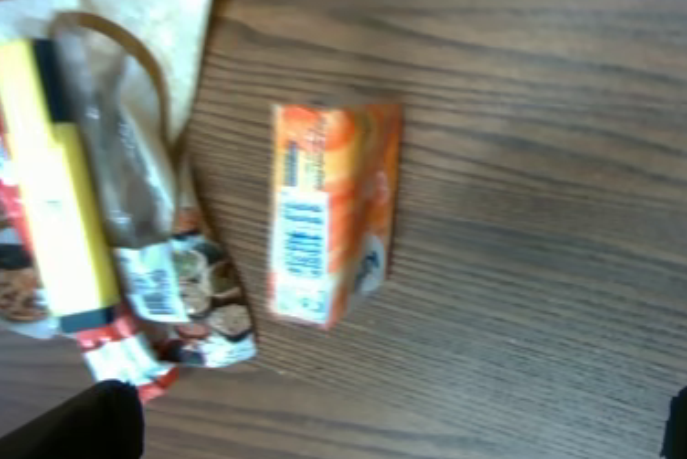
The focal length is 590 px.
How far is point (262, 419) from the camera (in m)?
0.283
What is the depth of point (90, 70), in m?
0.230
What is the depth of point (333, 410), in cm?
26.7
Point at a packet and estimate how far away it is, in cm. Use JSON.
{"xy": [337, 143], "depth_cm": 18.3}
